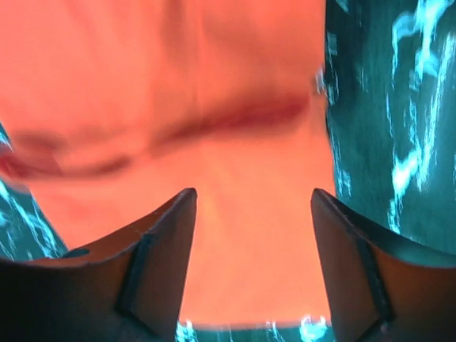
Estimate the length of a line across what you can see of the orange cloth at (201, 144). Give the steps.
Actual size: about 21.8 cm
Opposite edges: (12, 144), (328, 144)
Size in the image = 328 - 12 = 316 px
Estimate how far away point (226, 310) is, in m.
0.246
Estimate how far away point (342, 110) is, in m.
0.183
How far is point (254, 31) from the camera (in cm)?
16.2
